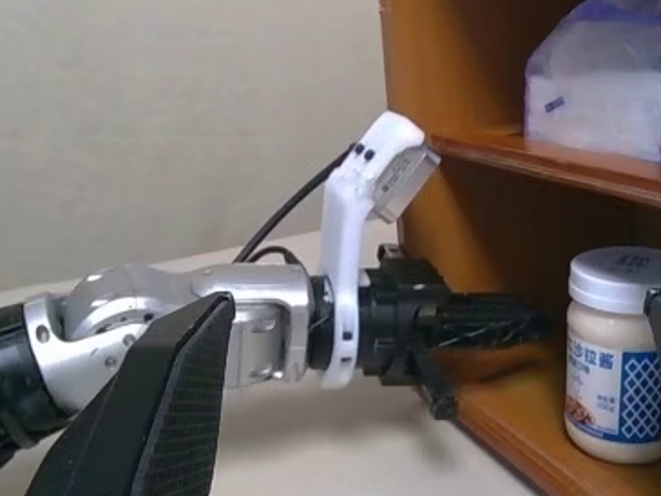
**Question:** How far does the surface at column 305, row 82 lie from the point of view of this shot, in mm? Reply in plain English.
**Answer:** Measured from the camera, the surface at column 305, row 82 is 953 mm away.

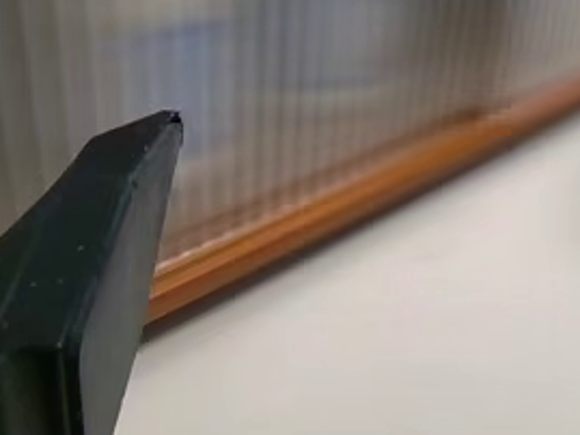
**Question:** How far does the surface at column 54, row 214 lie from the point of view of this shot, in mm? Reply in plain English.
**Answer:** Measured from the camera, the surface at column 54, row 214 is 82 mm away.

